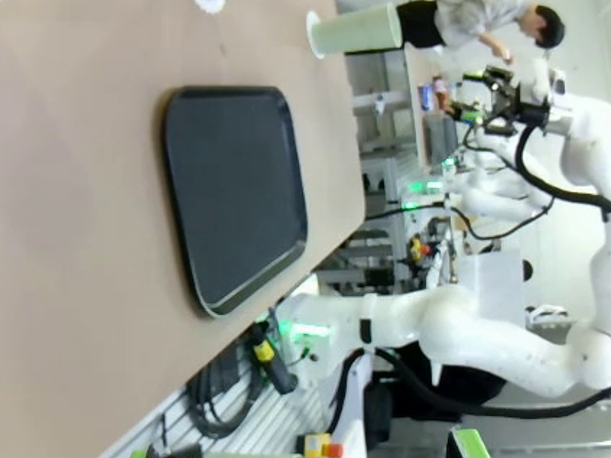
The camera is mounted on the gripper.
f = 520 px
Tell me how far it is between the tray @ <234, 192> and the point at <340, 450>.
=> Estimated: 74.9 centimetres.
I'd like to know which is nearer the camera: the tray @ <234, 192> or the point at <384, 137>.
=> The tray @ <234, 192> is nearer the lens.
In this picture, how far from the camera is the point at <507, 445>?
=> Approximately 381.3 centimetres.
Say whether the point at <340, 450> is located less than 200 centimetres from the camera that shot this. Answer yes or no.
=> Yes
